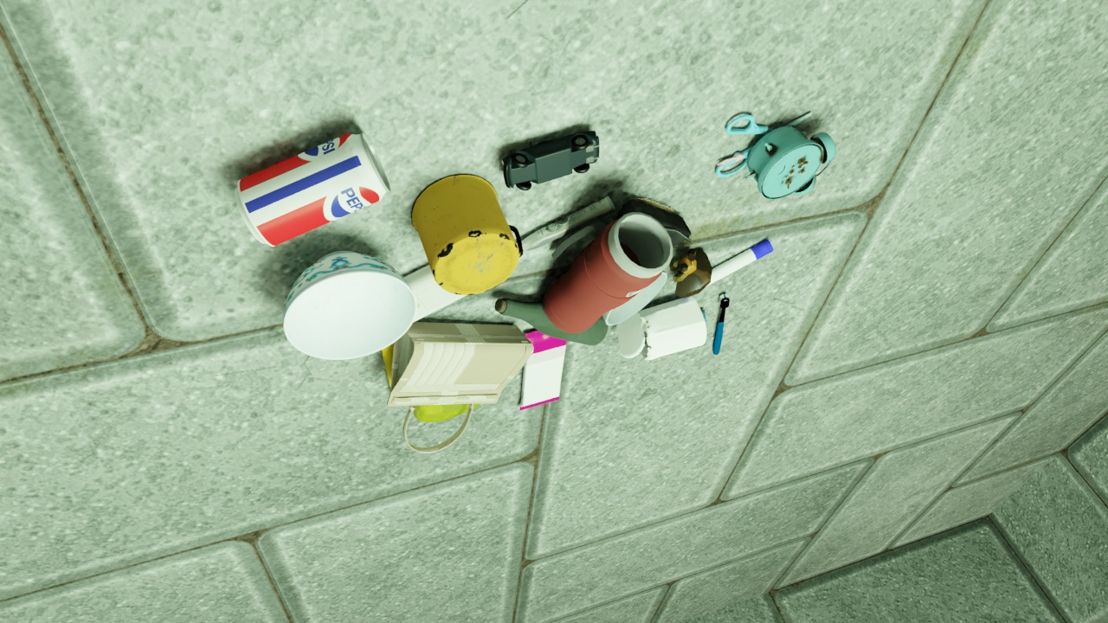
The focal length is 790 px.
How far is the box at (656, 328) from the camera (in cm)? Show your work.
Opposite edges: (618, 343), (705, 318)
Actual span ≈ 13.4 cm
Span in pixels = √((705 - 618)² + (343 - 318)²) = 91 px
Depth = focal length · actual span / span in pixels = 790 · 13.4 / 91 = 116.3 cm
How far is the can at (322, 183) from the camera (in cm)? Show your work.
Opposite edges: (244, 219), (377, 161)
Actual span ≈ 14.0 cm
Span in pixels = √((377 - 244)² + (219 - 161)²) = 145 px
Depth = focal length · actual span / span in pixels = 790 · 14.0 / 145 = 76.3 cm
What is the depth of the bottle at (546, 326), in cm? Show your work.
Opposite edges: (494, 307), (607, 332)
Actual span ≈ 15.6 cm
Span in pixels = √((607 - 494)² + (332 - 307)²) = 116 px
Depth = focal length · actual span / span in pixels = 790 · 15.6 / 116 = 106.2 cm
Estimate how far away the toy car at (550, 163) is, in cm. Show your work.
Opposite edges: (504, 174), (599, 145)
Actual span ≈ 10.9 cm
Span in pixels = √((599 - 504)² + (174 - 145)²) = 99 px
Depth = focal length · actual span / span in pixels = 790 · 10.9 / 99 = 87.0 cm
